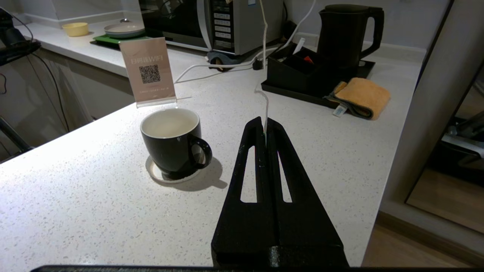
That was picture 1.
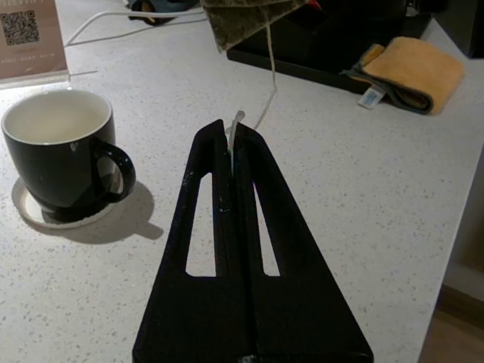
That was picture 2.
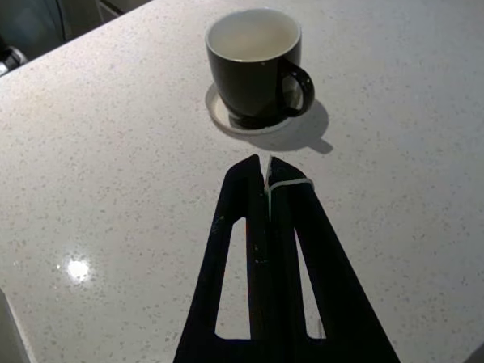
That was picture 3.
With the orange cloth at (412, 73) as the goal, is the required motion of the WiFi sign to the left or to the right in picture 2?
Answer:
right
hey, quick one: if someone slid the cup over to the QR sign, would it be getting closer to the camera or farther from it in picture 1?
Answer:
farther
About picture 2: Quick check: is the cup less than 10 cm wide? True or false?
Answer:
true
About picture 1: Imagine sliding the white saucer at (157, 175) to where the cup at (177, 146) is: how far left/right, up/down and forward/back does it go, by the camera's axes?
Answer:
5.1 cm to the right; 5.1 cm up; 5.9 cm back
